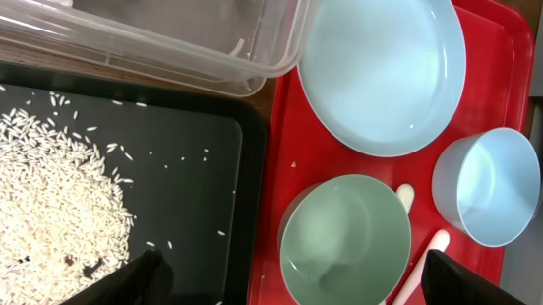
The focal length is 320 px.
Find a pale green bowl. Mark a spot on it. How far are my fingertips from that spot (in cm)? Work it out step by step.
Where the fingertips would meet: at (294, 266), depth ≈ 9.5 cm
Pale green bowl: at (343, 240), depth ≈ 30.5 cm
Ahead = object depth - fingertip depth = 30.5 - 9.5 = 21.0 cm
Right of the fingertips ≈ 4.5 cm
Down from the fingertips ≈ 4.9 cm
Distance = √(ahead² + right² + down²) = √(21.0² + 4.5² + 4.9²) = 22.0 cm
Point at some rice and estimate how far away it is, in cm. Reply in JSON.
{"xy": [57, 220], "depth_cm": 22.4}
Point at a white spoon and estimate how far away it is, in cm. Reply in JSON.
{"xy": [440, 241], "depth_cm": 34.0}
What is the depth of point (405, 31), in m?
0.316
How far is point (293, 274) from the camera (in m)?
0.284
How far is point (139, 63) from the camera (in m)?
0.231
